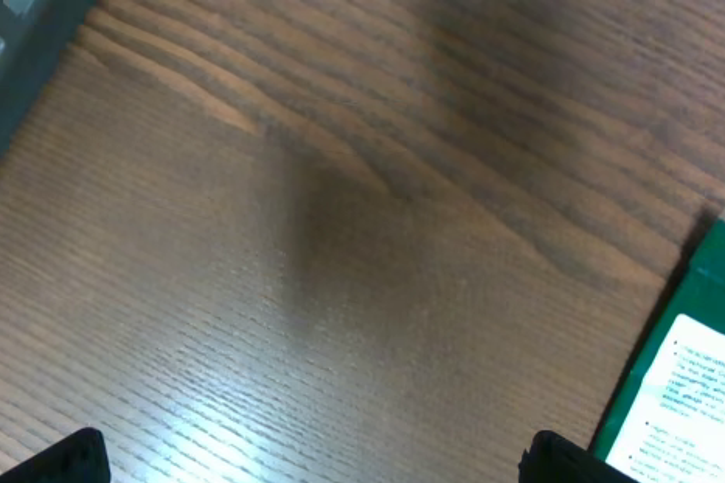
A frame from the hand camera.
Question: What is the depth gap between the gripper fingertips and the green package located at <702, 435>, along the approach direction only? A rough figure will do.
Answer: roughly 8 centimetres

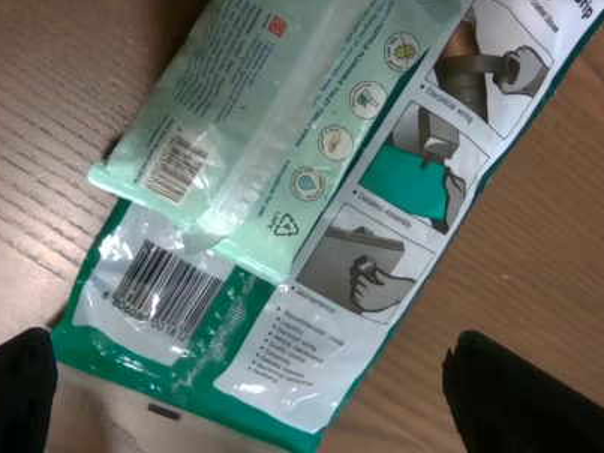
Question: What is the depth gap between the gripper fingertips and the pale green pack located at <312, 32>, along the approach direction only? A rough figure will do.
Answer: roughly 9 centimetres

